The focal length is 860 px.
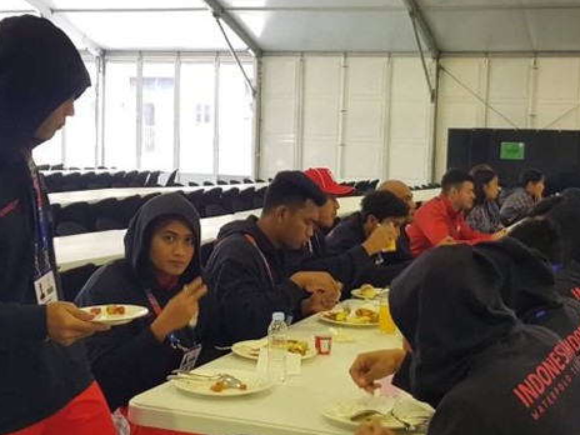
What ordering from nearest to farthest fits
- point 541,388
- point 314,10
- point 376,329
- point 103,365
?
point 541,388, point 103,365, point 376,329, point 314,10

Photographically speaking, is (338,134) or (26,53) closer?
(26,53)

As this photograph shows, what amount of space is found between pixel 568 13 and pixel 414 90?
3.37 m

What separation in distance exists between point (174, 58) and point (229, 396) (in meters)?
15.9

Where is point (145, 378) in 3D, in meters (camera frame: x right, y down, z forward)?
(-0.43, 0.48, 2.58)

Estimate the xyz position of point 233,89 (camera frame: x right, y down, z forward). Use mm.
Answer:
(-1141, -2583, 17472)

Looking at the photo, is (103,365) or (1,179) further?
(103,365)

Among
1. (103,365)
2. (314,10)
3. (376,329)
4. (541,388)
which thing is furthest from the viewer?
(314,10)

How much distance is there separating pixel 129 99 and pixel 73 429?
16805 mm

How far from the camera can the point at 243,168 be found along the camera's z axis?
17.5m

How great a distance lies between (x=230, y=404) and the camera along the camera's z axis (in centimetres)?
224

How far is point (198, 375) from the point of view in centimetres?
244

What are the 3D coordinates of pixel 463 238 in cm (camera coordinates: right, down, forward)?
(121, 14, 594)

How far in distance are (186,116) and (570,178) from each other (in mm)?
7888

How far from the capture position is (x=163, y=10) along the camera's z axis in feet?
51.0

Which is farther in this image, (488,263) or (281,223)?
(281,223)

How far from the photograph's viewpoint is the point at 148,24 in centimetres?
1624

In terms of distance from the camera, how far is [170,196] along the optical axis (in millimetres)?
2846

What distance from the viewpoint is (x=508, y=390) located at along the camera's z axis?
1.66 meters

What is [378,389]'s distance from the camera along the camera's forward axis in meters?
2.38

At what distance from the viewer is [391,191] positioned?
16.6 ft

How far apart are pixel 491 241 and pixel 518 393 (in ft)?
1.59

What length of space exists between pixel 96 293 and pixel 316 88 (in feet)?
47.0
